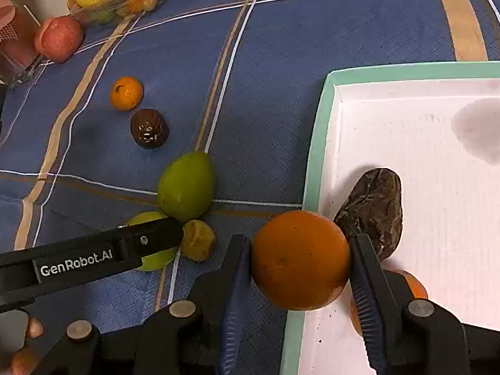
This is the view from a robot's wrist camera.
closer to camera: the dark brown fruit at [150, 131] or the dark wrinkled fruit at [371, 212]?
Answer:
the dark wrinkled fruit
